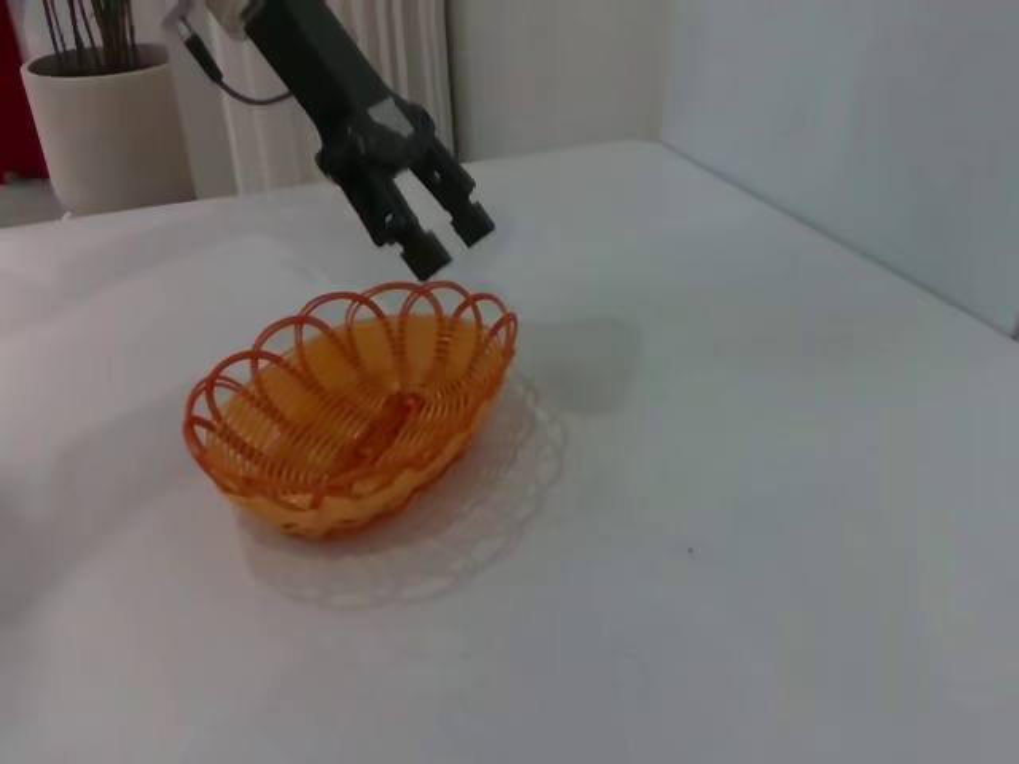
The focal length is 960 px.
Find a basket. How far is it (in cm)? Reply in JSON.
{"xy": [301, 462], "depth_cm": 44.4}
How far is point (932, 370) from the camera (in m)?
0.507
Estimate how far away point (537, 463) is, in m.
0.442
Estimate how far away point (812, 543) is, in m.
0.390
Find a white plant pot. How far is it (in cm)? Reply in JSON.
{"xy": [94, 128], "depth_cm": 193.8}
